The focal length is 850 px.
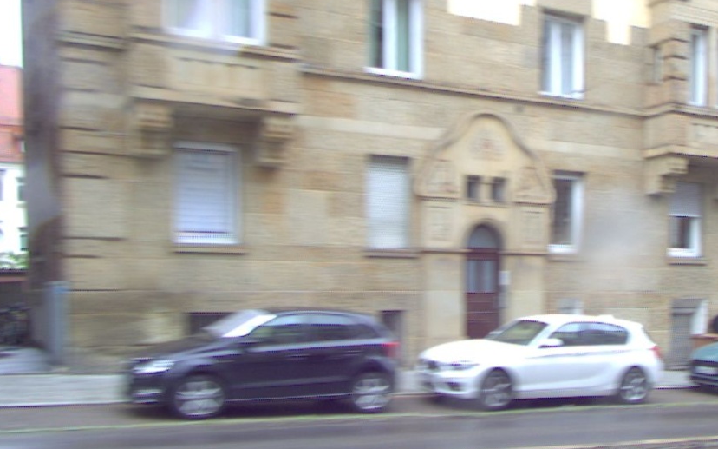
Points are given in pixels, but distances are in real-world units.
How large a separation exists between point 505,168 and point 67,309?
928 centimetres

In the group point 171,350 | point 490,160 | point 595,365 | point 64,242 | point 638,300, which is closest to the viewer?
point 171,350

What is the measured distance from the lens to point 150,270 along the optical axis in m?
15.7

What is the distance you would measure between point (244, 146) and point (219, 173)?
0.75 metres

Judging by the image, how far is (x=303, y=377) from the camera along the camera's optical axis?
38.8ft

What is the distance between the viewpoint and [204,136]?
1670 centimetres

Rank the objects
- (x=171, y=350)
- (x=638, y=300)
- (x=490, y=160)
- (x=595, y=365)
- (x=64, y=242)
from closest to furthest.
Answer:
(x=171, y=350) → (x=595, y=365) → (x=64, y=242) → (x=490, y=160) → (x=638, y=300)

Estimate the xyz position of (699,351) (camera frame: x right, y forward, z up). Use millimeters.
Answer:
(6650, 16001, -2344)

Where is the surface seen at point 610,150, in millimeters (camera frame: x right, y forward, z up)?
(5896, 19887, 1662)

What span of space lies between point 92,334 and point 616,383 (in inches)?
355

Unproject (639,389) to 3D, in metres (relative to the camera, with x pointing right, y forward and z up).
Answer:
(5.03, 14.73, -2.81)

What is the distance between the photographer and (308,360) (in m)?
11.9

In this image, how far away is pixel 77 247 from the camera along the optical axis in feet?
49.6

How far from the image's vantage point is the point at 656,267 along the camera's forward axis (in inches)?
800

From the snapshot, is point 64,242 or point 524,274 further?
point 524,274

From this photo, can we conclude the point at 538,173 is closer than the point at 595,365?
No

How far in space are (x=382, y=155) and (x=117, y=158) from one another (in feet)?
16.9

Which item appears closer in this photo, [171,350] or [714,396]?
[171,350]

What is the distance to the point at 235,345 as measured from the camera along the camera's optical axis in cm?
1146

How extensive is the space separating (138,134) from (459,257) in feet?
22.6

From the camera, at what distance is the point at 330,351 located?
1201cm

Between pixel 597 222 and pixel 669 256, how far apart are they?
7.75 feet

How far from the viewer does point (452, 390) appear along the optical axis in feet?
44.1
